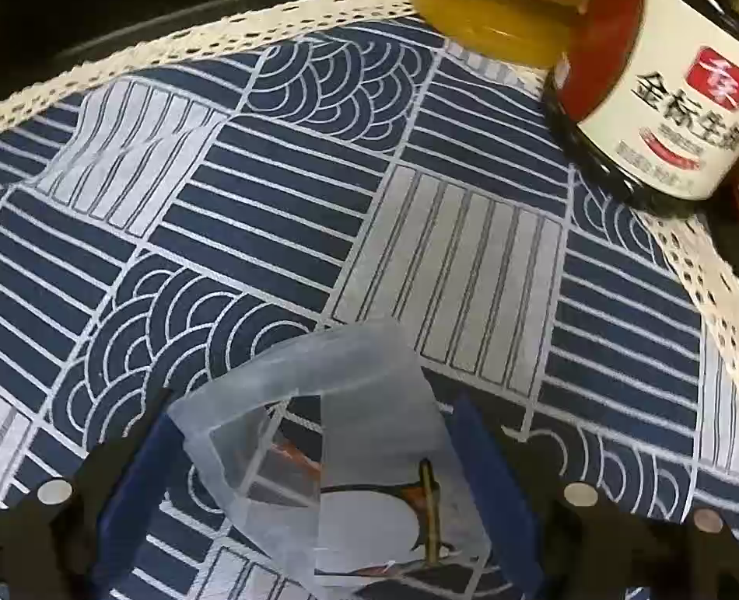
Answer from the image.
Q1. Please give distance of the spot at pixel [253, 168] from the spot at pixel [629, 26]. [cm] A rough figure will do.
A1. Roughly 16 cm in a straight line.

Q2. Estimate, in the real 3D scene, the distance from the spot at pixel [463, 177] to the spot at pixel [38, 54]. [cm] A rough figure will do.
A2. roughly 62 cm

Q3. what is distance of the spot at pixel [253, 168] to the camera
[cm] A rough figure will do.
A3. I'd say 18 cm.

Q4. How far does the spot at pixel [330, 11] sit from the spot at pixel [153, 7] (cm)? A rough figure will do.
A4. About 45 cm apart.

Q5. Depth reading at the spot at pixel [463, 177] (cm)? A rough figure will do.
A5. 19 cm or so.

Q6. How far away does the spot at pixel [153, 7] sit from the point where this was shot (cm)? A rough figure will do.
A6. I'd estimate 51 cm.

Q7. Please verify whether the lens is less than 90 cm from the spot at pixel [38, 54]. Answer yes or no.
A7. yes

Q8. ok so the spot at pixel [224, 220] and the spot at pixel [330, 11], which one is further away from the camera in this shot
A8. The more distant is the spot at pixel [330, 11].

